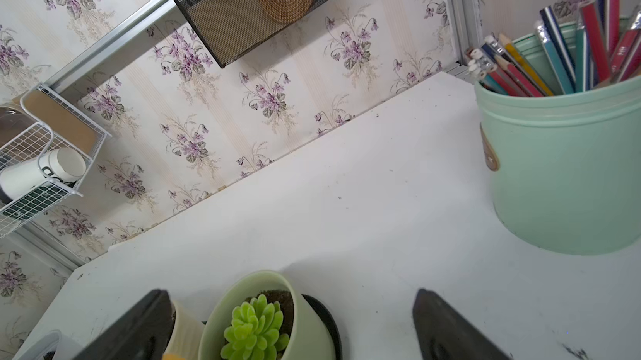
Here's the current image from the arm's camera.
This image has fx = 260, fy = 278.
The lateral shift required before the jaws line up with the green succulent seen at column 254, row 338 is 2.8 cm left.
The lateral and vertical move bringing the gripper in line with the pencil cup seen at column 571, row 146 is 19.6 cm right and 1.3 cm up.
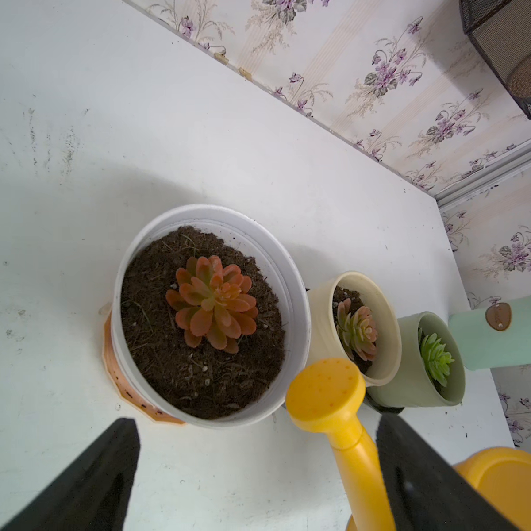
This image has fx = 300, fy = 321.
The lateral shift required before the jaws line up with the yellow watering can seen at column 529, row 498 is 12.5 cm right.
The lateral and vertical move bringing the gripper in line with the white pot seen at column 231, row 225 is 2.2 cm left and 0.9 cm up.
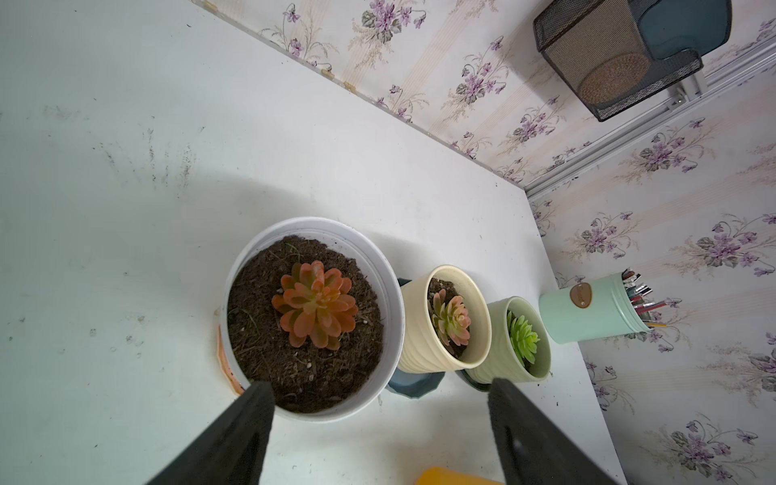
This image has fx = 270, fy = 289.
The lateral shift required before the jaws line up with the white pot seen at column 424, row 354 is 4.2 cm right.
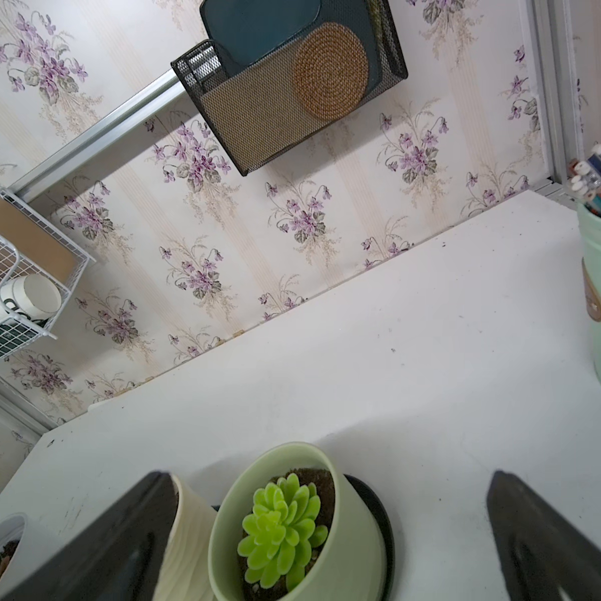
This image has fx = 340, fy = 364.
The lateral shift required before the jaws line up with the green pot seen at column 345, row 577 is 1.2 cm right.
